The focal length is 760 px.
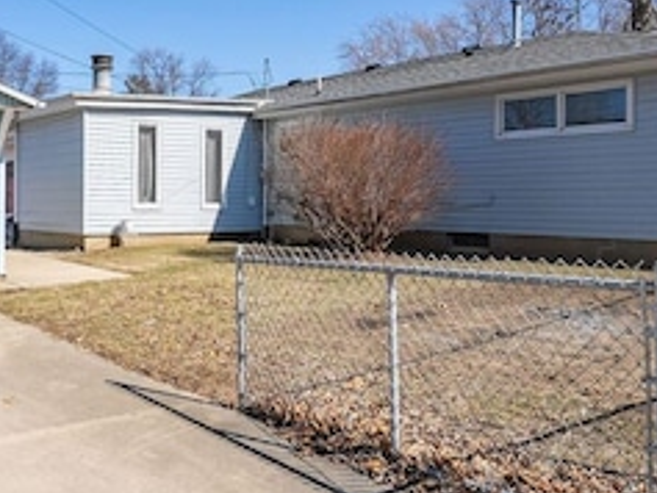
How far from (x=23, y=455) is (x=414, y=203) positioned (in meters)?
8.97

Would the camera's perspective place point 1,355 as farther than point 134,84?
No

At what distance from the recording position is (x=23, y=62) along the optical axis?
44551 millimetres

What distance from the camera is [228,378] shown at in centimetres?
553

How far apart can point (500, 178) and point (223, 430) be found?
984cm

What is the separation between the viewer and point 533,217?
1315cm

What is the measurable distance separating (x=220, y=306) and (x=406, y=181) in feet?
14.7

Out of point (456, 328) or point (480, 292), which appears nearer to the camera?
point (456, 328)

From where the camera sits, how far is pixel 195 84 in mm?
45165

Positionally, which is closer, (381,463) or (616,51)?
(381,463)

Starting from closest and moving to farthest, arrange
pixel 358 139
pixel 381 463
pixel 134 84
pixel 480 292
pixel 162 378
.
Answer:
pixel 381 463 → pixel 162 378 → pixel 480 292 → pixel 358 139 → pixel 134 84

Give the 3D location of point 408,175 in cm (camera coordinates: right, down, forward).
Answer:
(103, -106, 1180)

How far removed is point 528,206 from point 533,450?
9.26m

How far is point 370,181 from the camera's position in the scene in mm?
11513

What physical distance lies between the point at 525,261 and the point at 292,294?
5.08 m

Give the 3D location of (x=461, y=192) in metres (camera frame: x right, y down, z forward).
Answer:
(2.05, -0.96, 13.95)

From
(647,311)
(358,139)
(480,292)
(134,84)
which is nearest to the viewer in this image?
(647,311)

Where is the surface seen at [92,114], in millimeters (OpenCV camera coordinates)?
(-4713, -2645, 14469)

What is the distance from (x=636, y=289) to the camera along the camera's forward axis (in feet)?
10.8

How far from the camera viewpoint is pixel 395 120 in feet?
47.1

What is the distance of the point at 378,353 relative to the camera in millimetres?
6357

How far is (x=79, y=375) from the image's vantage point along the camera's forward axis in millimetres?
5410

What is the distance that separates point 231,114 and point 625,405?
12.5 m
